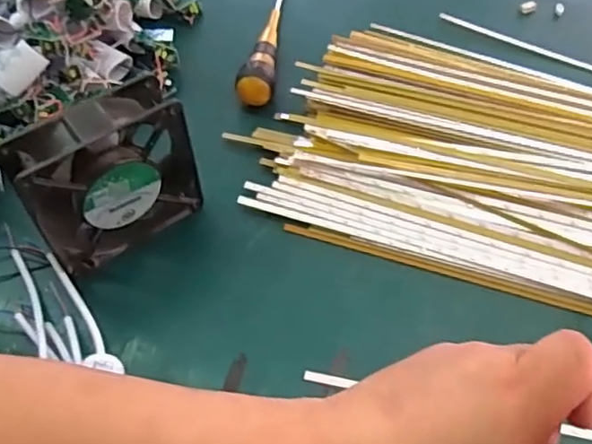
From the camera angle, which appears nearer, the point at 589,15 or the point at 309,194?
the point at 309,194

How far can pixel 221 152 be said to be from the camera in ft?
1.786

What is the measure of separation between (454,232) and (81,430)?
0.333 meters

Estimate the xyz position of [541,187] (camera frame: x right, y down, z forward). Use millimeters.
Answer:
(192, -27, 489)

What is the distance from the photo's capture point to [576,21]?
26.05 inches

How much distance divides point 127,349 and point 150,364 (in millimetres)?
19

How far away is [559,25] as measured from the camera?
2.165ft

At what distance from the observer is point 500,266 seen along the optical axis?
471mm

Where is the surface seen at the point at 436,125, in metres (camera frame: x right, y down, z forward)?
(0.118, -0.081, 0.526)

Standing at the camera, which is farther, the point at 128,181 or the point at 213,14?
the point at 213,14

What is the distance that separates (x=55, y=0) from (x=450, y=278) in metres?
0.412

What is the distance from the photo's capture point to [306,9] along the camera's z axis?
67.4 cm

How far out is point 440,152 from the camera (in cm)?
51.3

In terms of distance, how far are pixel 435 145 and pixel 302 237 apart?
134mm

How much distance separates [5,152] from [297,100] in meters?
0.270

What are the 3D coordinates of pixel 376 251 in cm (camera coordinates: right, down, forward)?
(6.2, 2.3, 48.6)

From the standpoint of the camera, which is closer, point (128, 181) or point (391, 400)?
point (391, 400)

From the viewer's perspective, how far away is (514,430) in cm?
22.4

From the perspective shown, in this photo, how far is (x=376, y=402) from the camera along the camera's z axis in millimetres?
236

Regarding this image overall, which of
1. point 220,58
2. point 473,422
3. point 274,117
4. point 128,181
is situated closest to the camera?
point 473,422

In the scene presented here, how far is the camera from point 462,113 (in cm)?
52.7

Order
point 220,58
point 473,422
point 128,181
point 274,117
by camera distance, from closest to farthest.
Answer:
1. point 473,422
2. point 128,181
3. point 274,117
4. point 220,58

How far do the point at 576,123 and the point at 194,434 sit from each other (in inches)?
16.36
